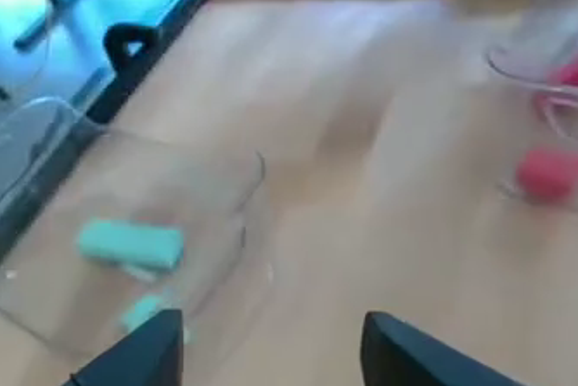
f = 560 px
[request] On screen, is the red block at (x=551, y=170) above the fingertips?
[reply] yes
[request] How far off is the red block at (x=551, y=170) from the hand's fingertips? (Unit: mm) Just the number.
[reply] 385
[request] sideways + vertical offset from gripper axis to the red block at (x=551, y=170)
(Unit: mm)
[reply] 233 to the right, then 31 down
